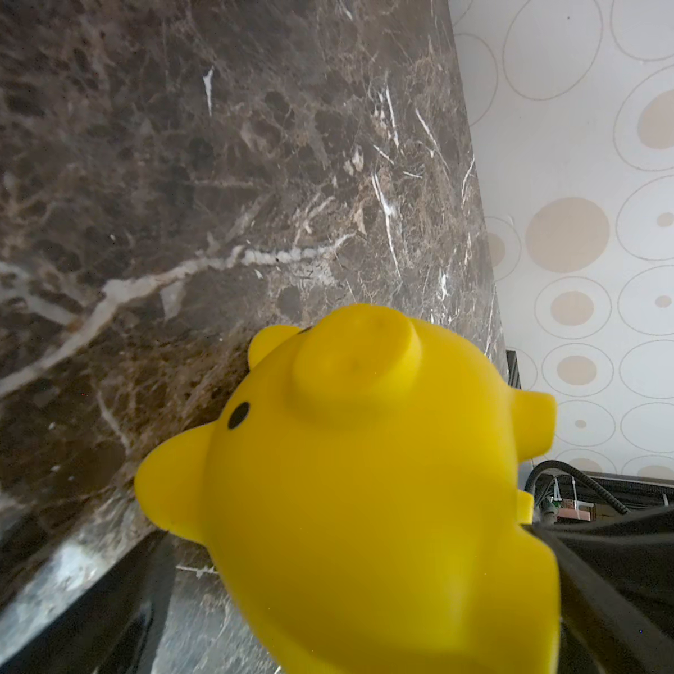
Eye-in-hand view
The yellow piggy bank seen at (x=344, y=492) within 40mm of the fingers' ends? Answer in JSON.
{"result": true}

